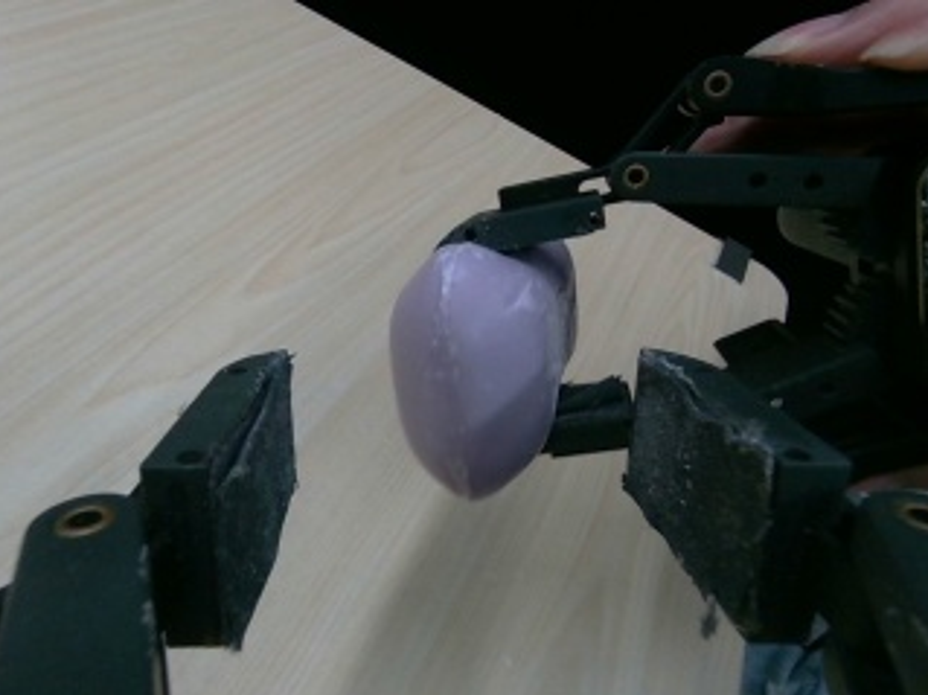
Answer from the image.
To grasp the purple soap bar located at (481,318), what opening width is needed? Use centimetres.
The purple soap bar located at (481,318): about 3.7 centimetres.

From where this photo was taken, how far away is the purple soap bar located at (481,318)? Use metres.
It's roughly 0.124 metres from the lens.

